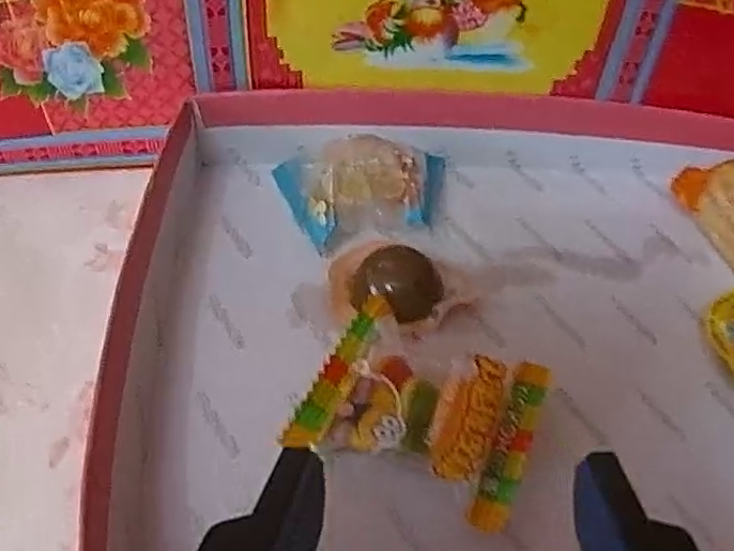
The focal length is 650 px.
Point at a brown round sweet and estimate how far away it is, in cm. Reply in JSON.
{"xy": [396, 273], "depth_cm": 19.7}
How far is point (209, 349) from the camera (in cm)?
19.0
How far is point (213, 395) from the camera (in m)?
0.18
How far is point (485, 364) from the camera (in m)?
0.17
